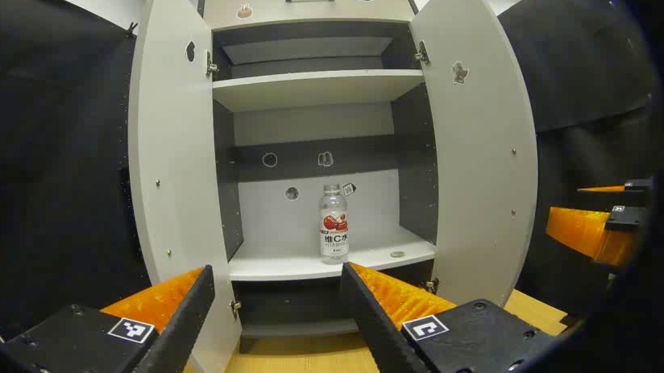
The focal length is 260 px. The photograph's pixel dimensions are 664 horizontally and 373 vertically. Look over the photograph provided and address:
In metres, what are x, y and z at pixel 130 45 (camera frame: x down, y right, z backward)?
(-0.688, -0.850, -0.699)

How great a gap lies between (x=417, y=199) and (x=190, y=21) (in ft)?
2.214

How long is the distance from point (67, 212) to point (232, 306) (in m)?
0.646

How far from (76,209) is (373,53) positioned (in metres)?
1.115

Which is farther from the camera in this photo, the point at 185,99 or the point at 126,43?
the point at 126,43

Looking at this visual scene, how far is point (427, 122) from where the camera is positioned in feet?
1.777

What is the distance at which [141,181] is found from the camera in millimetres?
203

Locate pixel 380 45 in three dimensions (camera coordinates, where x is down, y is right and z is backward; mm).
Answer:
(-425, 155, -601)

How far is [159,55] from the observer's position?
0.219 metres

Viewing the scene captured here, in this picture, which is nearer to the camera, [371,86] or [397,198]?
[371,86]

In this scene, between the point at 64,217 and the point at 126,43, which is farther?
the point at 126,43

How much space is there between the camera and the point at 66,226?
0.481m

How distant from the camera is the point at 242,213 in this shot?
0.714m

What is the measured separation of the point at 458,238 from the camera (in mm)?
464

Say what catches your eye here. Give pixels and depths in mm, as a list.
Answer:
- small disc (397, 254): 560 mm
- bottle (334, 223): 527 mm
- cabinet (318, 101): 660 mm

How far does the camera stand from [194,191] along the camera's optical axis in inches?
13.41

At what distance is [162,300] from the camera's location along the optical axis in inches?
3.88

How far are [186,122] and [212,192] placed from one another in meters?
0.158
